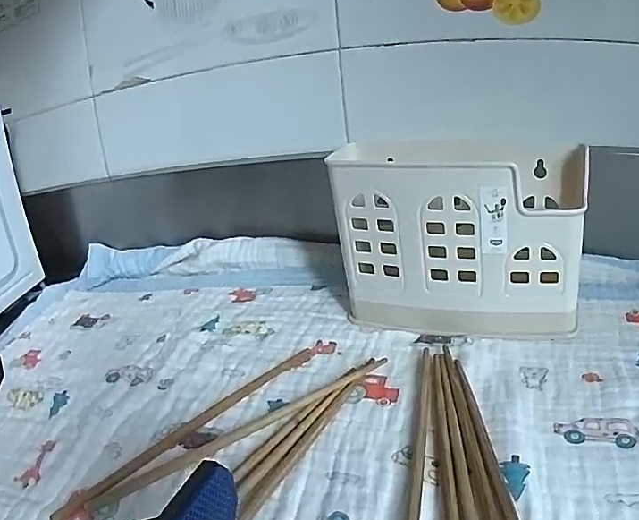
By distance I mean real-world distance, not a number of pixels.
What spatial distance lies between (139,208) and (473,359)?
458mm

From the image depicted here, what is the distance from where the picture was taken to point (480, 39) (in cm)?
48.9

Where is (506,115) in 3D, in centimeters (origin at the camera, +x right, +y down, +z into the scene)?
(17.8, -14.5, 50.9)

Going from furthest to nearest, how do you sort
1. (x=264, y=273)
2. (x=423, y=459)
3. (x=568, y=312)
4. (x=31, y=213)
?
(x=31, y=213) > (x=264, y=273) > (x=568, y=312) > (x=423, y=459)

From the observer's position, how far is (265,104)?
58.5cm

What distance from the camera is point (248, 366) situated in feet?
1.429

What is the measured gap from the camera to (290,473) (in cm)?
32.3

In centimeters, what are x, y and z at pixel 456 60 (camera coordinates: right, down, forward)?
(12.5, -19.7, 50.3)

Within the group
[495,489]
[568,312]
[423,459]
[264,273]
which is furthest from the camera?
[264,273]

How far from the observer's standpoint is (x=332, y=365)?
42.0 centimetres

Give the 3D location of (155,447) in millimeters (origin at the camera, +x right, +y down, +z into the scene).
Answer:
(-121, 126, 360)

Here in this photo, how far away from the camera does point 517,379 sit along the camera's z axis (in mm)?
362

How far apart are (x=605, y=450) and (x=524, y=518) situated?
7.5 centimetres

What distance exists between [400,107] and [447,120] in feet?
0.160

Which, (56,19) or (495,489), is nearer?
(495,489)

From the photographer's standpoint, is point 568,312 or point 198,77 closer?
point 568,312

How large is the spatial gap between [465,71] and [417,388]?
1.029 feet

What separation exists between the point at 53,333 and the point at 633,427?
0.562m

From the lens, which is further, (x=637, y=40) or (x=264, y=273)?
(x=264, y=273)

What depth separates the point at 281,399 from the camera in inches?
15.42

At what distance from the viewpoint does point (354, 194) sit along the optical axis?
419 millimetres

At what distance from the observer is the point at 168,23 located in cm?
57.8

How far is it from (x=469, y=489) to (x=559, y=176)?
25.3cm
